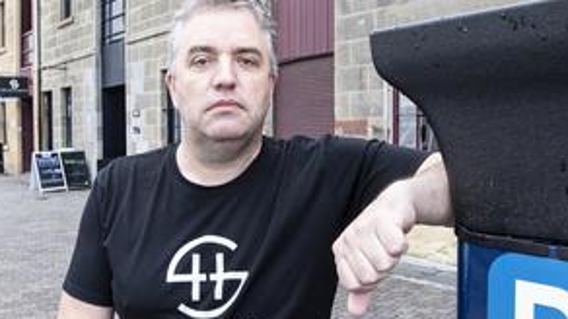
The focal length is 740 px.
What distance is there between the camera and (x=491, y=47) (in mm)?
1076

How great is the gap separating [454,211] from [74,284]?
39.5 inches

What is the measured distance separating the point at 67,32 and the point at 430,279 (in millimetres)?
14752

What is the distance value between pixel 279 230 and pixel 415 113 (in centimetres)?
715

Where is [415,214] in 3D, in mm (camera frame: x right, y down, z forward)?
(225, 96, 1290)

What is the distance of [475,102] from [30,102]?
79.9 feet

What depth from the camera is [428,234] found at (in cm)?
900

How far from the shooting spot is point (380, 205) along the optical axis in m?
1.29

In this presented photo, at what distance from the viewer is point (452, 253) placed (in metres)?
8.62

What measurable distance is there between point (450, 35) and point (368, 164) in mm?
745

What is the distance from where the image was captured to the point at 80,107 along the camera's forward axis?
741 inches

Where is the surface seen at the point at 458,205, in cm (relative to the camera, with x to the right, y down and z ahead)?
(28, 7, 121)

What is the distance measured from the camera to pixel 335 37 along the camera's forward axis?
9.92 metres

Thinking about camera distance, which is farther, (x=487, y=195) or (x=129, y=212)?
(x=129, y=212)

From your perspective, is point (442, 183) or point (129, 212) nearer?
point (442, 183)

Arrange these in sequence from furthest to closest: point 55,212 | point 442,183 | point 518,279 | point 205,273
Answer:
point 55,212, point 205,273, point 442,183, point 518,279

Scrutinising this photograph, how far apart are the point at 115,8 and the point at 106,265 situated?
653 inches

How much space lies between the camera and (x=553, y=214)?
1.06 meters

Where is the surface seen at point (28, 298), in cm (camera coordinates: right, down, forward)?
(-252, 137, 714)

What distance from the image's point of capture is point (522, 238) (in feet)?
3.60

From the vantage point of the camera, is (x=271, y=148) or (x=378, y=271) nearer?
(x=378, y=271)

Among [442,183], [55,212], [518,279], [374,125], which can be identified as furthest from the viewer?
[55,212]

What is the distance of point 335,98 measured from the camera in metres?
9.90
